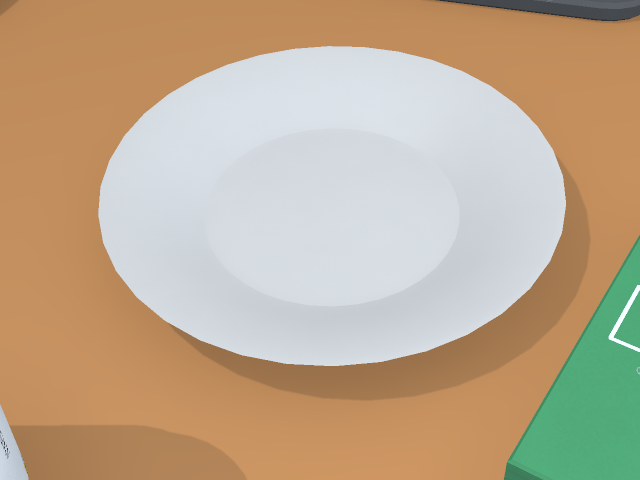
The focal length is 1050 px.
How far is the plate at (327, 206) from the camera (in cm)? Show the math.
Real span ≈ 17.0 cm
Endpoints: (99, 206), (565, 206)
Apparent span = 565 - 99 = 466 px
Depth = focal length · real span / apparent span = 1050 · 17.0 / 466 = 38.3 cm
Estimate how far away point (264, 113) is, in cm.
43.9
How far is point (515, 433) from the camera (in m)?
0.336
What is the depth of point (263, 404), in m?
0.347
